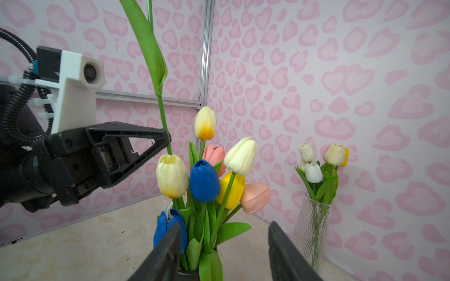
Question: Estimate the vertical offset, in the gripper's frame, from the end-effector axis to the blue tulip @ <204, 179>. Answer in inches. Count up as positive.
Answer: -0.8

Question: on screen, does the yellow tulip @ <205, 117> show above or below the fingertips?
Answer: Above.

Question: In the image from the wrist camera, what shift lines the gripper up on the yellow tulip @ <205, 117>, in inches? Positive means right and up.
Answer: -0.9, 0.7

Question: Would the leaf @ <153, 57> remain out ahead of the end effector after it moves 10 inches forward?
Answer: No.

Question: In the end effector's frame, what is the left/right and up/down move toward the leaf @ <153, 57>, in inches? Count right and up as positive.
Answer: -2.7, 3.4

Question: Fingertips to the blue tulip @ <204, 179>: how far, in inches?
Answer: 2.9

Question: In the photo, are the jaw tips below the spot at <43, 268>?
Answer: No.

